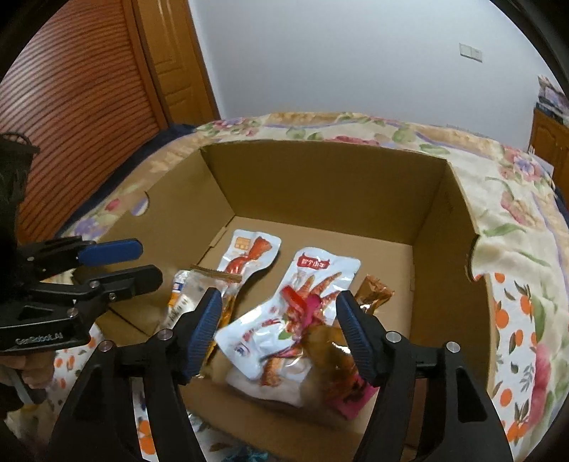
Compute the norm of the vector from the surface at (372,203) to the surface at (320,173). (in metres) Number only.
0.069
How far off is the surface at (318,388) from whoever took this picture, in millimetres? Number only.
156
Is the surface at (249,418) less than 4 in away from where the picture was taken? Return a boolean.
False
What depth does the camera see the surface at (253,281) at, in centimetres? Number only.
25.4
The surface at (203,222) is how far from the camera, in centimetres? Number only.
29.3
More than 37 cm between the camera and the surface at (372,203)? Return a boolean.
False
